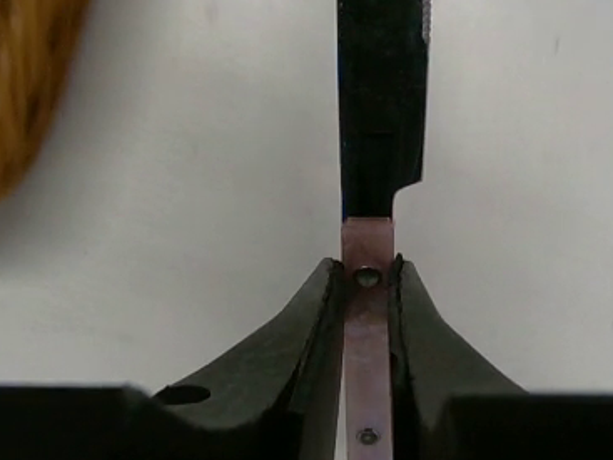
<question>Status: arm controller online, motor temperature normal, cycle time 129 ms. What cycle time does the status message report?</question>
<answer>The reported cycle time is 129 ms.</answer>
<question>What's the camera's distance to the surface at [121, 153]?</question>
<answer>About 9.6 in.</answer>
<question>Which object has the greater depth, the surface at [77, 30] or the surface at [57, 298]?</question>
<answer>The surface at [57, 298].</answer>
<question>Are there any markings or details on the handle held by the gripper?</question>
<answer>Yes, the handle has round metal rivets on it.</answer>
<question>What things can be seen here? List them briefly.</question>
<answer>A knife, gripper fingers, a brown woven-looking object, a pale surface</answer>
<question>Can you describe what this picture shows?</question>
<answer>A gripper holds a knife with a pinkish handle and a dark blade above a pale surface, with part of a brown object at the upper left.</answer>
<question>How far is the slim pink-handled metal utensil located at [368, 357] from me, looking through this camera?</question>
<answer>About 5.5 in.</answer>
